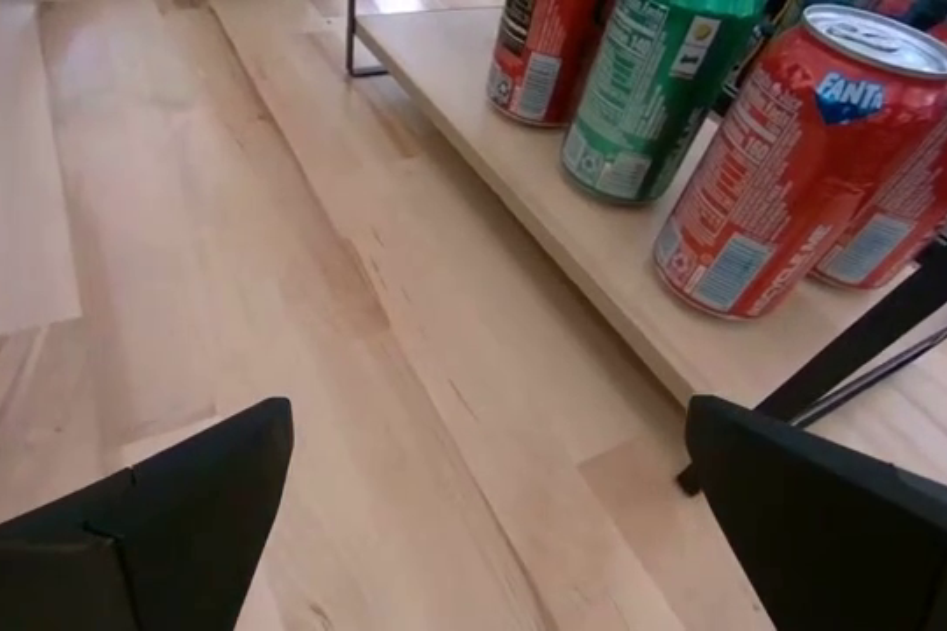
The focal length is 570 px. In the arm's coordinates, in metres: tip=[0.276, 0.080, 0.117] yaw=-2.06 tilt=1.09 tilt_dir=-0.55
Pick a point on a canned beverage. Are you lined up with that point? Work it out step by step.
Canned beverage: at (839, 107)
Spot straight below the gripper: (426, 608)
Offset right in the image ≈ 0.122 m
Offset up in the image ≈ 0.123 m
Image right, in the arm's axes = (cos(yaw), sin(yaw)) = (cos(-2.06), sin(-2.06)) = (-0.470, -0.883)
Image up, in the arm's axes = (-sin(yaw), cos(yaw)) = (0.883, -0.470)
Move = offset right × image right + offset up × image up = 0.122 × (-0.470, -0.883) + 0.123 × (0.883, -0.470) = (0.051, -0.166) m
Target = tip + move = (0.276, 0.080) + (0.051, -0.166) = (0.327, -0.086) m
Distance to move = √(0.051² + (-0.166)²) = 0.174 m
Lined up (within 0.02 m)? 0.174 ≥ 0.02, so no
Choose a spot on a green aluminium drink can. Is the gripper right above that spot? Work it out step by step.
Green aluminium drink can: at (676, 42)
Spot straight below the gripper: (426, 608)
Offset right in the image ≈ 0.090 m
Offset up in the image ≈ 0.196 m
Image right, in the arm's axes = (cos(yaw), sin(yaw)) = (cos(-2.06), sin(-2.06)) = (-0.470, -0.883)
Image up, in the arm's axes = (-sin(yaw), cos(yaw)) = (0.883, -0.470)
Move = offset right × image right + offset up × image up = 0.090 × (-0.470, -0.883) + 0.196 × (0.883, -0.470) = (0.131, -0.172) m
Target = tip + move = (0.276, 0.080) + (0.131, -0.172) = (0.407, -0.092) m
Distance to move = √(0.131² + (-0.172)²) = 0.216 m
Lined up (within 0.02 m)? 0.216 ≥ 0.02, so no
